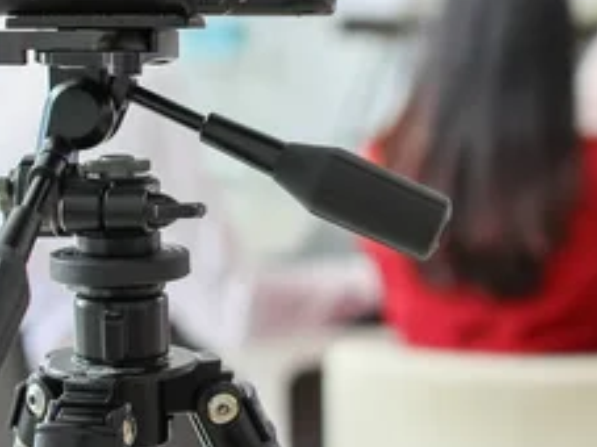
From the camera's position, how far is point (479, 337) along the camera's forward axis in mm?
2454

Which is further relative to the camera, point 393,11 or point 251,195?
point 393,11

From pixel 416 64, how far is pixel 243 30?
14.8 ft

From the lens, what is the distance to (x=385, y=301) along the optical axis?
9.17 feet

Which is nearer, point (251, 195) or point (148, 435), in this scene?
point (148, 435)

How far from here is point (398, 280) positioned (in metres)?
2.46

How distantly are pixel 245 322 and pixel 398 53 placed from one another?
14.1ft

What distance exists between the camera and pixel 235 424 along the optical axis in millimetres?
1151

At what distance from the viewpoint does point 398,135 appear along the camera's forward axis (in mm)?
2500

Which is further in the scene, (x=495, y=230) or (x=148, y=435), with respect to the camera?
(x=495, y=230)

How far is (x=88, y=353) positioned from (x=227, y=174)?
308 centimetres

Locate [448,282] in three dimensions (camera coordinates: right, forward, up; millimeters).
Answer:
(187, 2429, -74)

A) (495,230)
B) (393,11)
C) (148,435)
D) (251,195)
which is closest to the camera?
(148,435)

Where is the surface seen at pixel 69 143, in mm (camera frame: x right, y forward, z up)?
(-121, 1047, 43)

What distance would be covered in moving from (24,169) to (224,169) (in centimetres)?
363

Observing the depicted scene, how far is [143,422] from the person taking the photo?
113 cm

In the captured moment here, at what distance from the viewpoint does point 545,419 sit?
83.9 inches

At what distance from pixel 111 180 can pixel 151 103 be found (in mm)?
52

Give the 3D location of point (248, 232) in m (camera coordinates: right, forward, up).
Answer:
(-0.08, 3.34, -0.02)

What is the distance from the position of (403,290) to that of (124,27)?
140cm

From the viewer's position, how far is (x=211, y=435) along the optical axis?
3.79ft

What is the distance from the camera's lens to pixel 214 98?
7073 mm

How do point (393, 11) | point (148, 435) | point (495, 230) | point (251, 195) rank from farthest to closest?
point (393, 11), point (251, 195), point (495, 230), point (148, 435)
